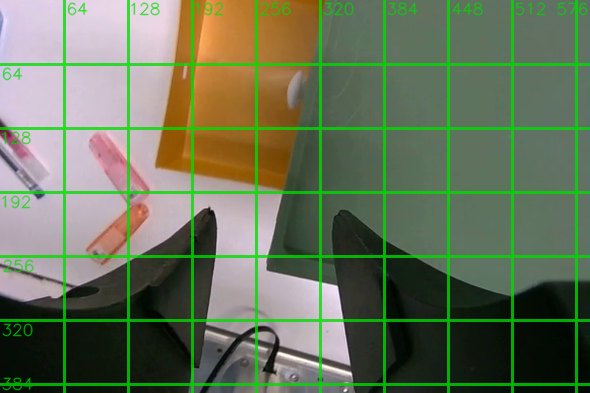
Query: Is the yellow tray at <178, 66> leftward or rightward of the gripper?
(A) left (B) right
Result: (A)
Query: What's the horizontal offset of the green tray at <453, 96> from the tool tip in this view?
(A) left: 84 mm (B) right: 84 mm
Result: (B)
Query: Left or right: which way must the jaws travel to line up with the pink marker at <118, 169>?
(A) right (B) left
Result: (B)
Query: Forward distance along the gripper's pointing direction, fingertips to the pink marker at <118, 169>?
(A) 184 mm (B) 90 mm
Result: (A)
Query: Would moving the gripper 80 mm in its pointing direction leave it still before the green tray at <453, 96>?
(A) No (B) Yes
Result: (A)
